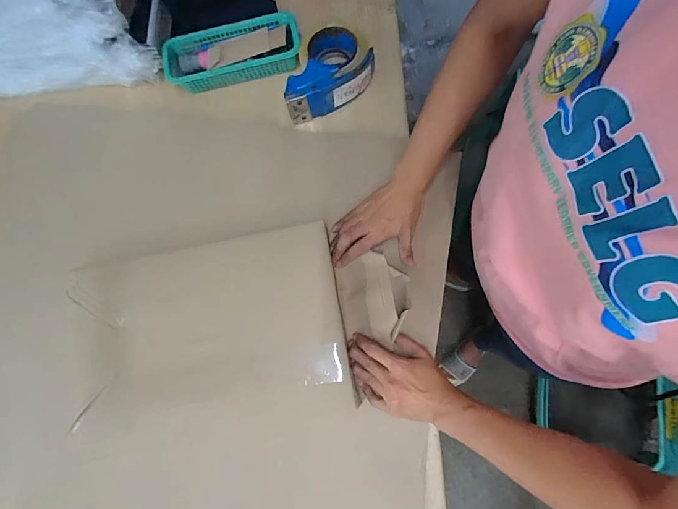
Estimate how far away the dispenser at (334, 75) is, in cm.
58.5
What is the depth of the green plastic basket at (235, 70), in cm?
60.6
